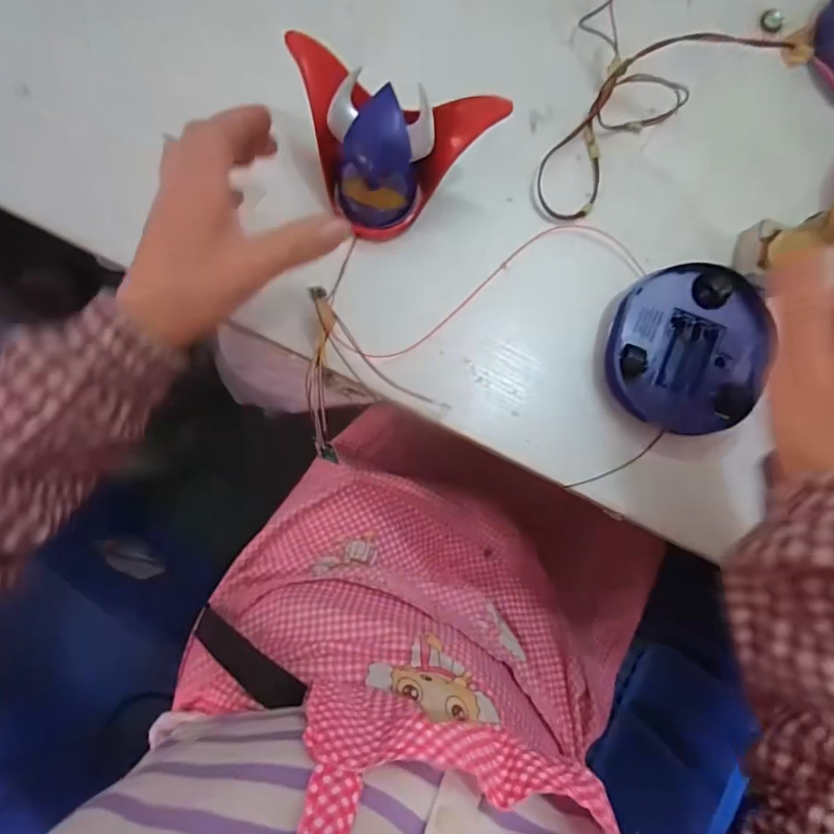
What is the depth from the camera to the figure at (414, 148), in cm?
33.4
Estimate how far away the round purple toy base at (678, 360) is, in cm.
35.9
